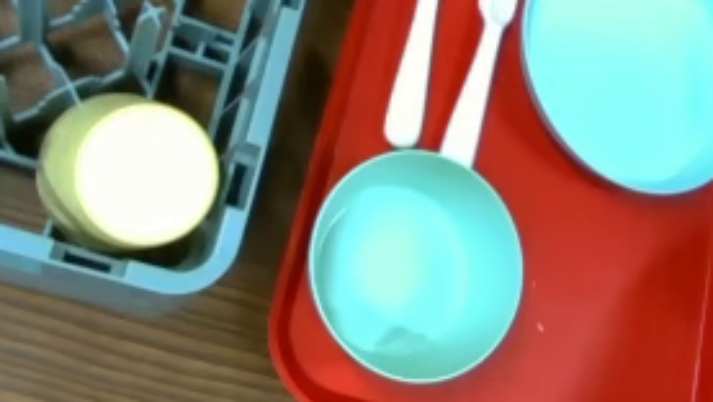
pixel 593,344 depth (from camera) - 51.4 cm.
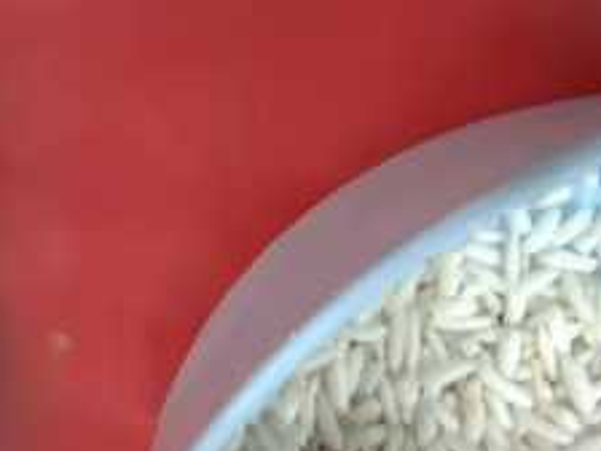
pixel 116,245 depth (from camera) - 10.4 cm.
